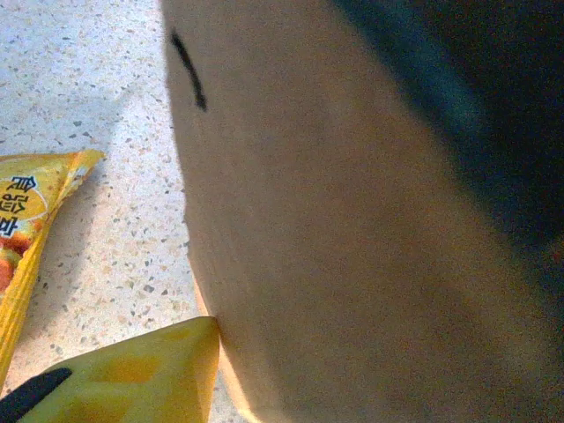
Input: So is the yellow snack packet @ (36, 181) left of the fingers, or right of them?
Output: left
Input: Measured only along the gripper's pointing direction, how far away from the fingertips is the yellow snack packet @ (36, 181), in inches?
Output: 2.9 in
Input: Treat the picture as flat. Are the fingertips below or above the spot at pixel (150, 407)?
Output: above
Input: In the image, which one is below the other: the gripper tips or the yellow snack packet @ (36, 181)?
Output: the gripper tips
